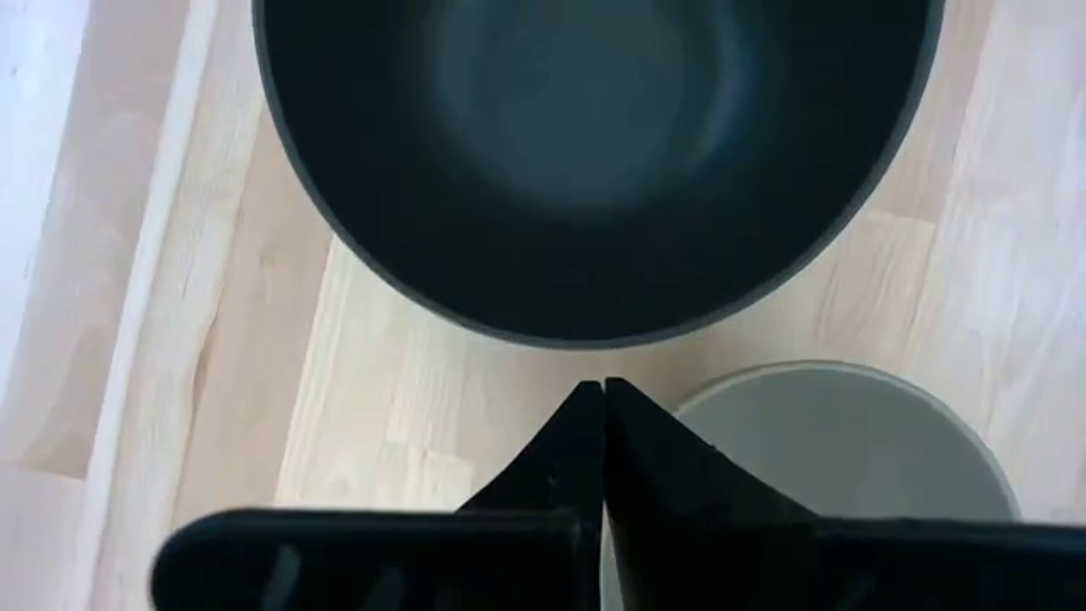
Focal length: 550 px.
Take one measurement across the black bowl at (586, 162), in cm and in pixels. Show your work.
Real span ≈ 14.1 cm
Opposite edges: (299, 173), (881, 173)
Apparent span = 881 − 299 = 582 px
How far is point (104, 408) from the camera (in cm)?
26.6
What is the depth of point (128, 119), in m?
0.261
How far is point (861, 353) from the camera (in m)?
0.257
